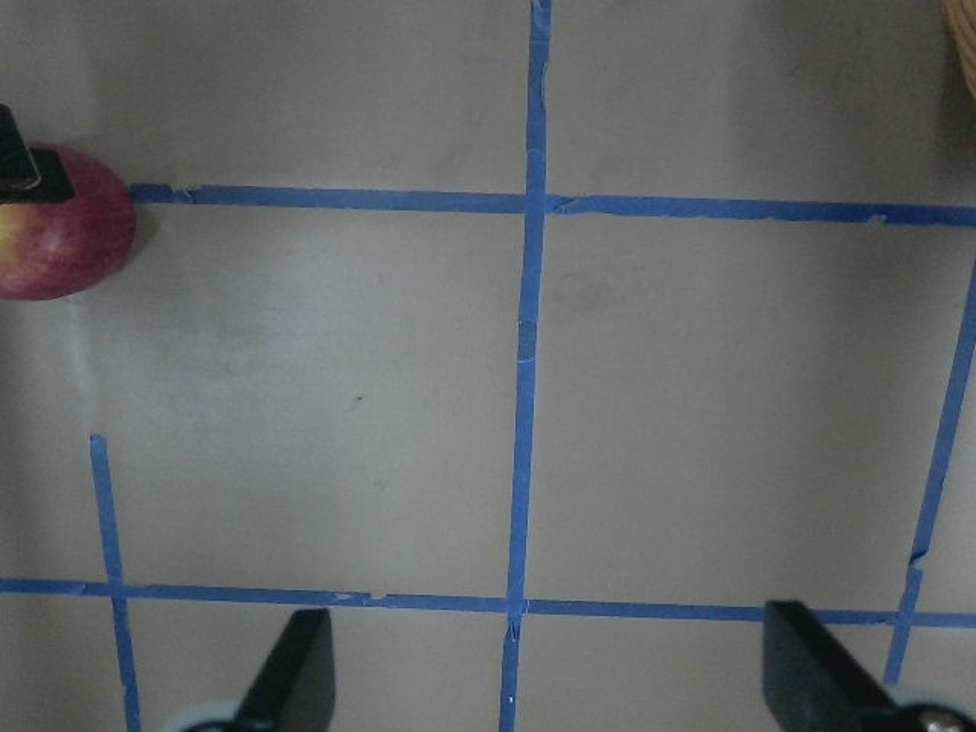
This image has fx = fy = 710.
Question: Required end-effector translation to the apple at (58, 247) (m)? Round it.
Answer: Move 0.21 metres to the left, 0.09 metres up and 0.17 metres forward.

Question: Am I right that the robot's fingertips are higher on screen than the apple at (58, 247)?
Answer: No.

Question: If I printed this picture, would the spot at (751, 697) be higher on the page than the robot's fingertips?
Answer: No.

